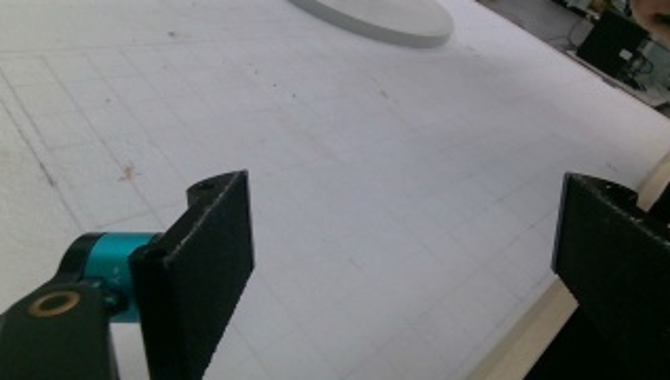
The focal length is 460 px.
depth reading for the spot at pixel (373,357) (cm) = 17
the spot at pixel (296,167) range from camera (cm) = 23
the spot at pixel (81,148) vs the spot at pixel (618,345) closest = spot at pixel (618,345)
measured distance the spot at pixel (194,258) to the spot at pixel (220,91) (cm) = 20
